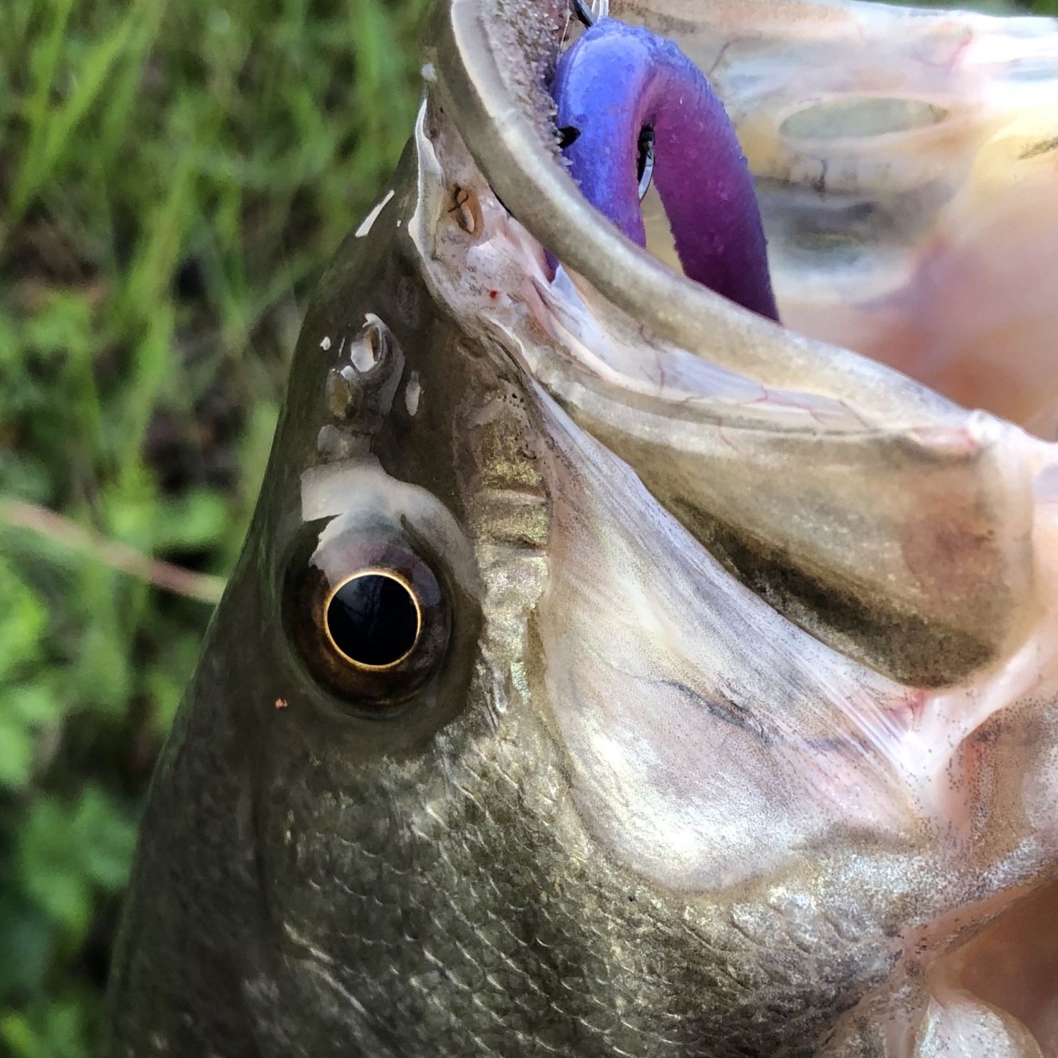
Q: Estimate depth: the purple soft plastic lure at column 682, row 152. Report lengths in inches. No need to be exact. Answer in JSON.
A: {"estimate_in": 7}
